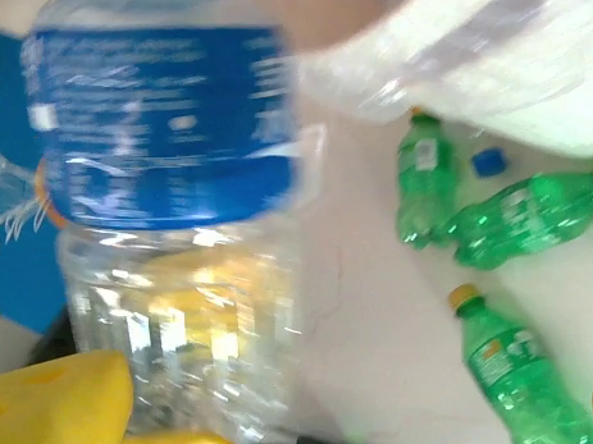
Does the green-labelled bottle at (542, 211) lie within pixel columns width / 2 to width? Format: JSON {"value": "yes"}
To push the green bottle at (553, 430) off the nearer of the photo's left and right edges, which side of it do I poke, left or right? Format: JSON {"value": "left"}
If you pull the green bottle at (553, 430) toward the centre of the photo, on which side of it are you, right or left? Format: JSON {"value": "left"}
